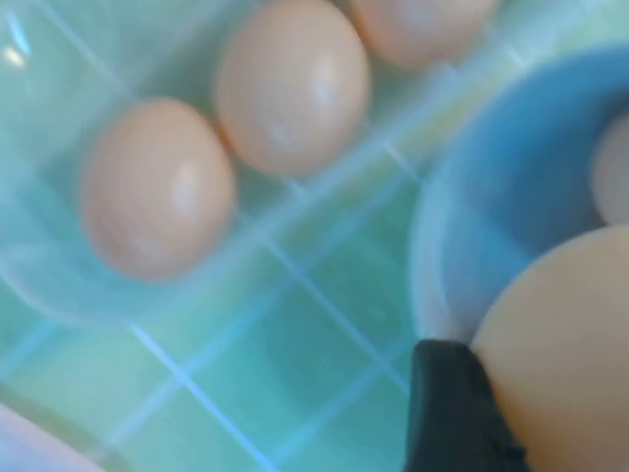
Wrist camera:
Prompt: Any idea how far the egg at x=625, y=360 is from the point at x=243, y=313?
Response: 18 cm

Prompt: depth of the point at x=420, y=221 relative to the point at x=118, y=225, how much more
Response: 4 cm

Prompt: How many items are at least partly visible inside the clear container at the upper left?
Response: Three items.

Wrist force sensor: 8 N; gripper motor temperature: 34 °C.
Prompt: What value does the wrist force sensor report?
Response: 8 N.

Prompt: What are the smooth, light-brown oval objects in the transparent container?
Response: They are eggs.

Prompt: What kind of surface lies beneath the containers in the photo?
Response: They rest on a green tiled surface with pale grid lines.

Prompt: i need the depth for the point at x=287, y=147
Response: 23 cm

Prompt: Of the two, the point at x=420, y=434 and the point at x=31, y=11, which is closest to the camera?
Response: the point at x=420, y=434

